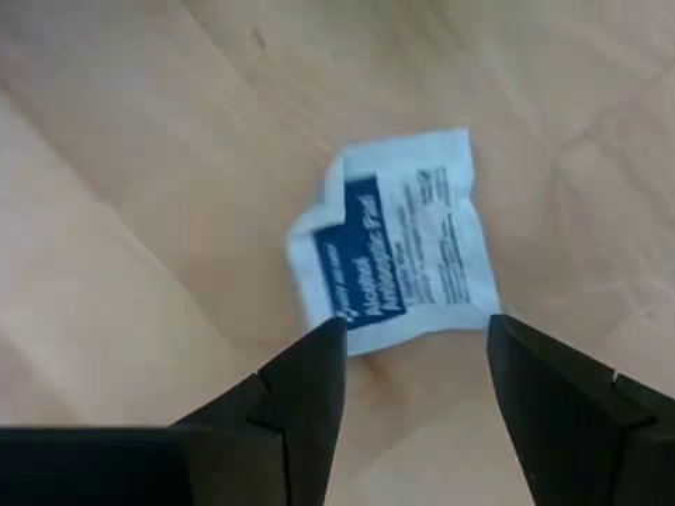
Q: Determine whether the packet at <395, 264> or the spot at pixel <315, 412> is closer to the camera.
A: The spot at pixel <315, 412>.
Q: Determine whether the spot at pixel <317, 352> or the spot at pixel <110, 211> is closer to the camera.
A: The spot at pixel <317, 352>.
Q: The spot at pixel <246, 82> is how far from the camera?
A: About 116 millimetres.
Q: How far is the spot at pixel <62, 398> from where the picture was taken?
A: Approximately 130 millimetres.
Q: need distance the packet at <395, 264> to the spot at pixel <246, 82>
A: Around 59 millimetres.
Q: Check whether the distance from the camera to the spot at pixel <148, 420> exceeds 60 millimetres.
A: Yes.
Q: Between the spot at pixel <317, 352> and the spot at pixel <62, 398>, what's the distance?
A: Straight line: 88 millimetres.
